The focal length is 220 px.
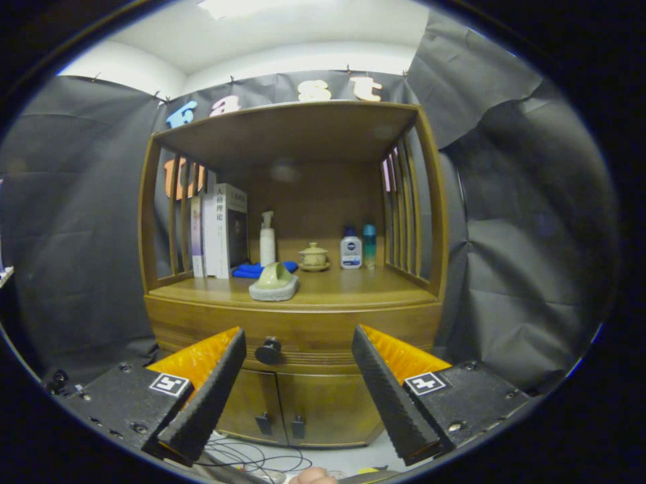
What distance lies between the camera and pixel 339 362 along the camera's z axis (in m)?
0.299

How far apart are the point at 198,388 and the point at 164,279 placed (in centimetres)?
43.6

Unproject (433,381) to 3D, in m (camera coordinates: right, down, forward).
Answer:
(0.050, 0.068, 0.064)

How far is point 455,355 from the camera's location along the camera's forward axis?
74.1 cm

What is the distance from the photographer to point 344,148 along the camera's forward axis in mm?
525

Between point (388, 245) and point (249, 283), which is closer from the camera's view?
point (249, 283)

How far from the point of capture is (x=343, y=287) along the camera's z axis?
16.63 inches

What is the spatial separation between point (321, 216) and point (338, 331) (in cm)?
42.8

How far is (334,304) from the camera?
317mm

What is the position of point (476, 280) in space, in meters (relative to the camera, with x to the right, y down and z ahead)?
(0.674, 0.187, 0.752)

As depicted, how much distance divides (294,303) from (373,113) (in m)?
0.417

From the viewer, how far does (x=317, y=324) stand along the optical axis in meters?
0.301

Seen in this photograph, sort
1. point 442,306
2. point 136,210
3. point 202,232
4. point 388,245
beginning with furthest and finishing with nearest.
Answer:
point 136,210 → point 388,245 → point 202,232 → point 442,306

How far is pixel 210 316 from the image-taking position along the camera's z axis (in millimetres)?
306

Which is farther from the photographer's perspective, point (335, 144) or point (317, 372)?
point (335, 144)

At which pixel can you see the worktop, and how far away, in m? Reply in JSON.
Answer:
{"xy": [336, 288], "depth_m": 0.417}

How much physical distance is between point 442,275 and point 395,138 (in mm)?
375

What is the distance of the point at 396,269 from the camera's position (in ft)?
1.717

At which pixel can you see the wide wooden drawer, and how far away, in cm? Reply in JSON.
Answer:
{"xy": [295, 330], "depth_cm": 30.1}

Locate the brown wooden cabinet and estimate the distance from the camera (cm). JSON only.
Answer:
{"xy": [295, 403], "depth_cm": 30.3}
